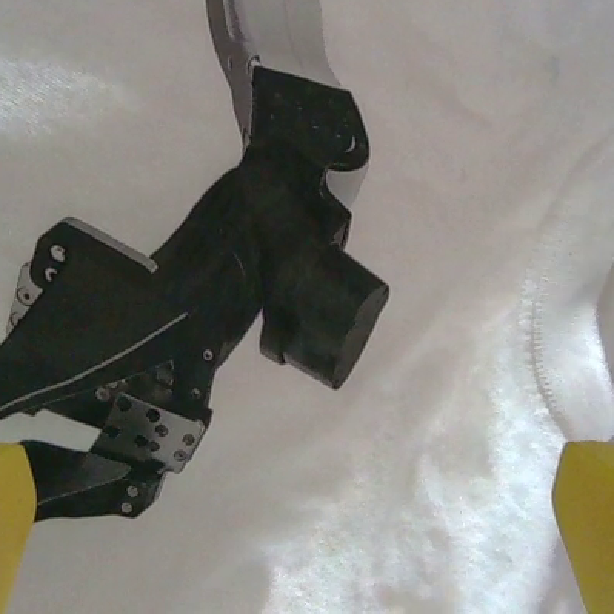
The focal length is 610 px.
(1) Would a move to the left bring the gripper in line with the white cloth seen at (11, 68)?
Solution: yep
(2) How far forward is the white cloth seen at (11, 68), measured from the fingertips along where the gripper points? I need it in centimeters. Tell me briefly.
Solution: About 8.3 cm along the axis.
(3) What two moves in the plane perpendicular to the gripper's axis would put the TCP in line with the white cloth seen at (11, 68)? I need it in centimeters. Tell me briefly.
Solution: Go 6.8 cm to the left and 4.7 cm up.
